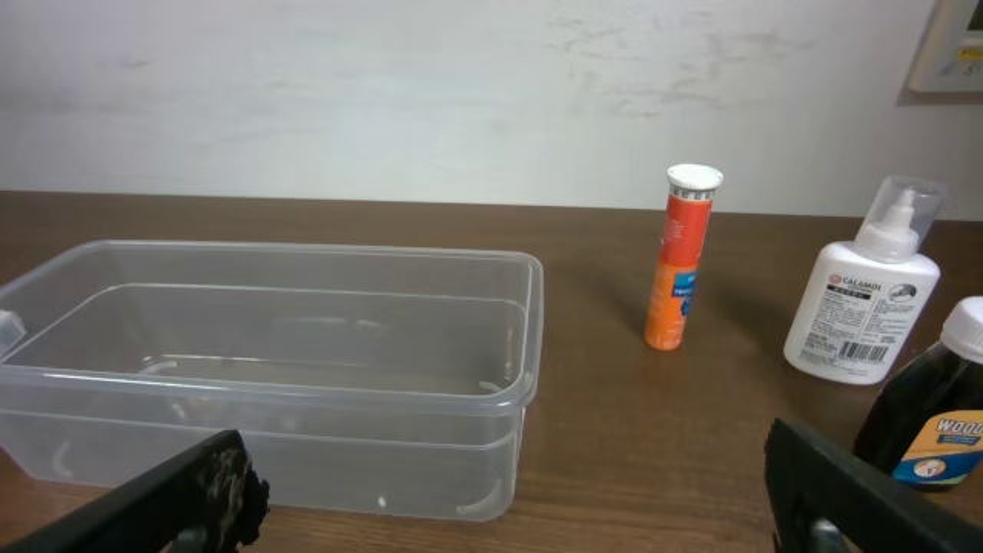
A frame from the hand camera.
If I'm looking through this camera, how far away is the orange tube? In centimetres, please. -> approx. 34.1 cm
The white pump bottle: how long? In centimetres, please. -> approx. 13.8 cm
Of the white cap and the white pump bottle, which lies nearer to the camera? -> the white cap
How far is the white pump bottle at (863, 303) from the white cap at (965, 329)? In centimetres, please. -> approx. 8.2 cm
